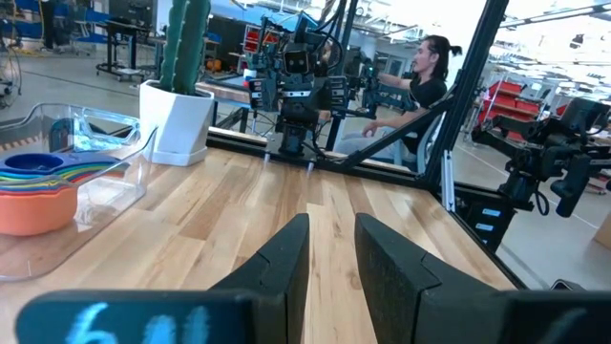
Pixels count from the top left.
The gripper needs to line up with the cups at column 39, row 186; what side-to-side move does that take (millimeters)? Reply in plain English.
Measured sideways from the fingers, the position of the cups at column 39, row 186 is 289 millimeters to the left.
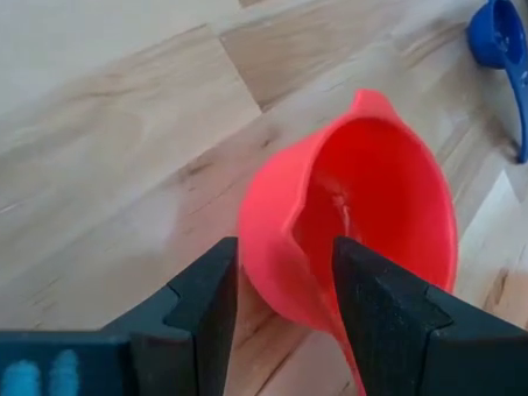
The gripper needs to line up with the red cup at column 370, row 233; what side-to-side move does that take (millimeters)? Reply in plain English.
Measured sideways from the fingers, the position of the red cup at column 370, row 233 is 40 millimeters to the right.
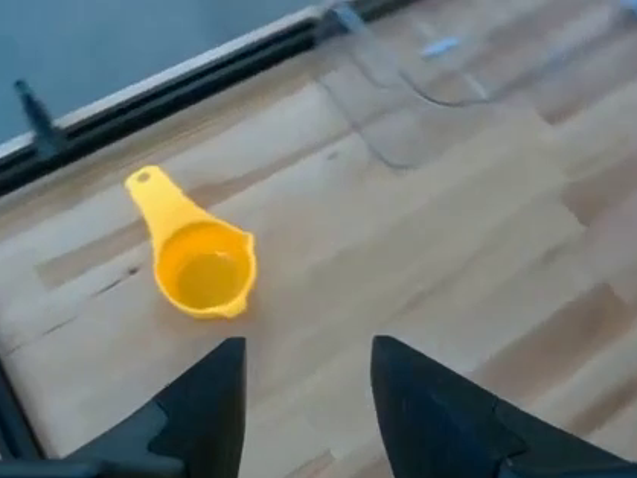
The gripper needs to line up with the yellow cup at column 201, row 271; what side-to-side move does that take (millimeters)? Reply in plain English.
Measured sideways from the fingers, the position of the yellow cup at column 201, row 271 is 65 millimeters to the left.
